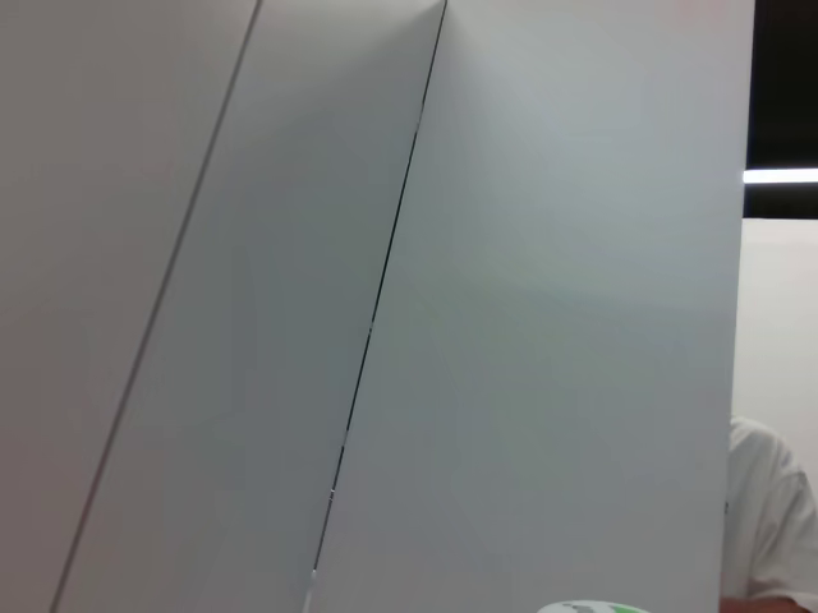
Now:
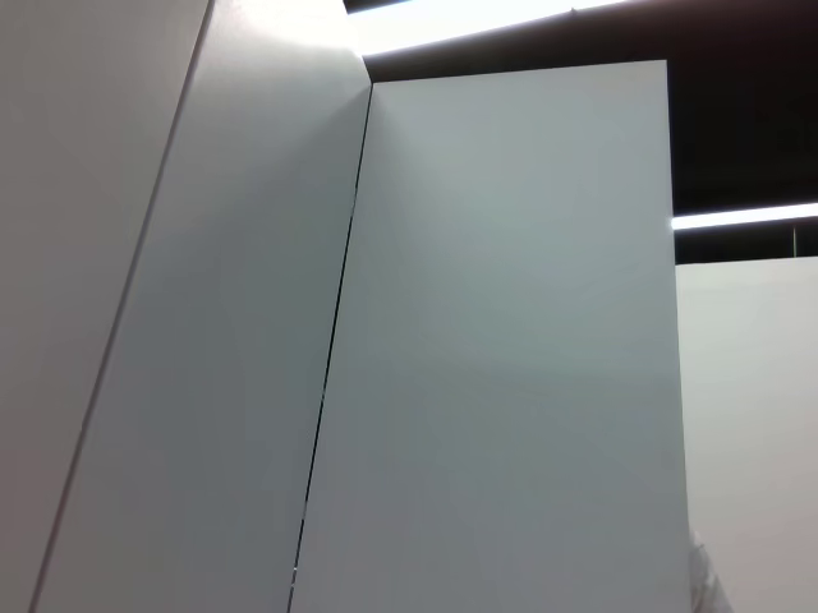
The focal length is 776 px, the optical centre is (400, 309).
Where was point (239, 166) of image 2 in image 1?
[310, 67]
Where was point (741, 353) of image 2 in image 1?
[800, 313]
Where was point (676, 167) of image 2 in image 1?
[754, 118]
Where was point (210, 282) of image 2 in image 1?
[274, 180]
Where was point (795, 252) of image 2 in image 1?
out of view
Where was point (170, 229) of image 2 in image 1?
[240, 121]
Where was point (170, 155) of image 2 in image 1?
[245, 46]
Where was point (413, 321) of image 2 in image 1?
[469, 242]
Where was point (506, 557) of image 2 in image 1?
[541, 475]
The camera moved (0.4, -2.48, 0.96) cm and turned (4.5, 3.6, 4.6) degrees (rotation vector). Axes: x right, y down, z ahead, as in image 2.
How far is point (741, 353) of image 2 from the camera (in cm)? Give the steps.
Match in image 1: (800, 313)
Lens distortion: small
Without the rotation = (800, 313) rotated by (-4.5, -3.6, -4.6) degrees = (742, 344)
Shift in y = 344 - 353 = -9 px, too small to triangulate
Depth ≈ 249.6 cm
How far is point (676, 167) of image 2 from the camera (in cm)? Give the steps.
Match in image 1: (754, 118)
Lens distortion: small
Without the rotation = (754, 118) rotated by (-4.5, -3.6, -4.6) degrees = (678, 161)
Shift in y = 161 - 167 = -6 px, too small to triangulate
Depth ≈ 342.4 cm
